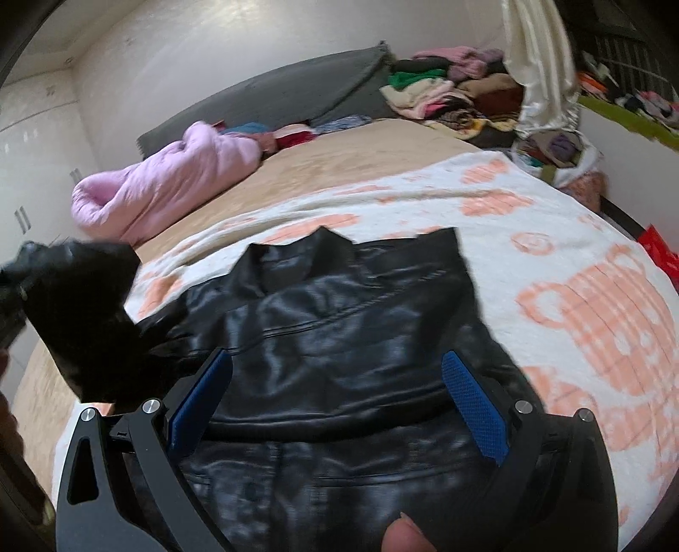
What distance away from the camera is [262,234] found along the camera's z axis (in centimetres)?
50.0

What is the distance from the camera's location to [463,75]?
3.494 feet

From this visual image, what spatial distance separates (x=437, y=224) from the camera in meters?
0.373

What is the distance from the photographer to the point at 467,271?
23.8 centimetres

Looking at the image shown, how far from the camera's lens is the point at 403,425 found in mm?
170

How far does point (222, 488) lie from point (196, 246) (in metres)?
0.467

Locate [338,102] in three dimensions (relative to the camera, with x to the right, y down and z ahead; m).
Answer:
(0.003, -1.277, 1.565)

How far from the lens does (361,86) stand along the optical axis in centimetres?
150.1

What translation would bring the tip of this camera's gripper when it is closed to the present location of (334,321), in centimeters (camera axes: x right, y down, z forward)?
(-0.5, 0.3, 11.1)

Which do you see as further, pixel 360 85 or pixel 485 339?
pixel 360 85

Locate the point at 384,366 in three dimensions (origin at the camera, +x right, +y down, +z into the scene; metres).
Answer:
(0.037, 0.068, 0.194)

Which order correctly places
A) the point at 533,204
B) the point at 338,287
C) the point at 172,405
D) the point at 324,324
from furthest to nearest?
the point at 533,204 → the point at 338,287 → the point at 324,324 → the point at 172,405

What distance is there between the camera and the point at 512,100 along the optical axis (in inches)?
41.87

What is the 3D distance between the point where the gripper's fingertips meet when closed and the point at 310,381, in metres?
0.087

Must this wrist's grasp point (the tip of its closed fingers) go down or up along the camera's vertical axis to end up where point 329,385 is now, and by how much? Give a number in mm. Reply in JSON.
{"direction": "down", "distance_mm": 47}

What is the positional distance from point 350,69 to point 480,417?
82.24 inches

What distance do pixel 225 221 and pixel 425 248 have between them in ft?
1.600

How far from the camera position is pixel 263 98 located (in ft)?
5.084

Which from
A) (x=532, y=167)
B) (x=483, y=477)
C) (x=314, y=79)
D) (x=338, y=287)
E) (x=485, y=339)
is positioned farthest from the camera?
(x=314, y=79)

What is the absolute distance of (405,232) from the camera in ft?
1.235

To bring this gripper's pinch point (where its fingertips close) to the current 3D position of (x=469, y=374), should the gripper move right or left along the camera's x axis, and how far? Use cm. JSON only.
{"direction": "right", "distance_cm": 4.8}

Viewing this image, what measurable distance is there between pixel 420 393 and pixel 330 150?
1.075 metres

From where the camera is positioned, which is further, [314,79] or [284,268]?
[314,79]

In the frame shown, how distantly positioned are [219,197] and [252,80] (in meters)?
1.383

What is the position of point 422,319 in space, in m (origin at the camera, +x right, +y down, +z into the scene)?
(0.072, 0.034, 0.213)

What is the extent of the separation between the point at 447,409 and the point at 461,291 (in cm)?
11.0
